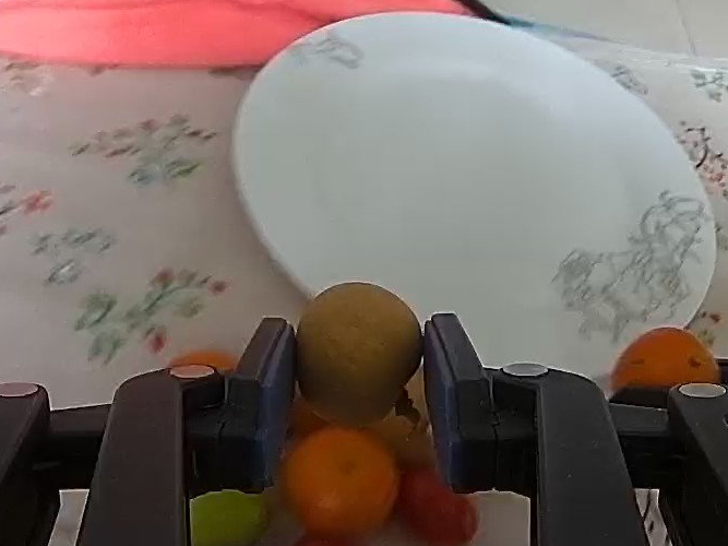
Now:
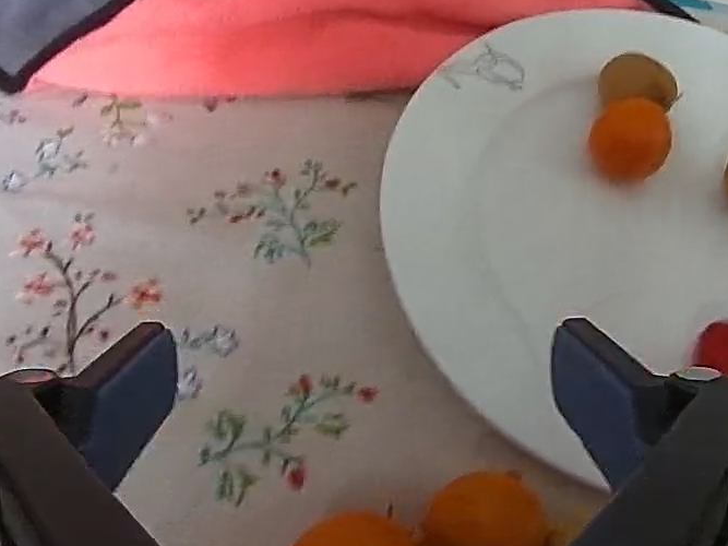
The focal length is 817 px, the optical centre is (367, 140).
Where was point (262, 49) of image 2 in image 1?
[143, 24]
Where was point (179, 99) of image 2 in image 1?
[70, 63]
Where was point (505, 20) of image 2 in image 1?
[348, 15]
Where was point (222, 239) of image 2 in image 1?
[101, 167]
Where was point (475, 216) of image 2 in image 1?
[313, 157]
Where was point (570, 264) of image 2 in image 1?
[392, 199]
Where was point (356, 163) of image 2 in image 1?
[216, 119]
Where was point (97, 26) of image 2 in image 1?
out of view
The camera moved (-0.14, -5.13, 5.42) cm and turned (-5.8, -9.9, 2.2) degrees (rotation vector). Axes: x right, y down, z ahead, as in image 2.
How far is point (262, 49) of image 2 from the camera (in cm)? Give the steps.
Match in image 1: (143, 24)
Lens distortion: too large to triangulate
Depth ≈ 30.6 cm
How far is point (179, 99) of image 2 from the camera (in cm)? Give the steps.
Match in image 1: (70, 63)
Lens distortion: too large to triangulate
Depth ≈ 30.9 cm
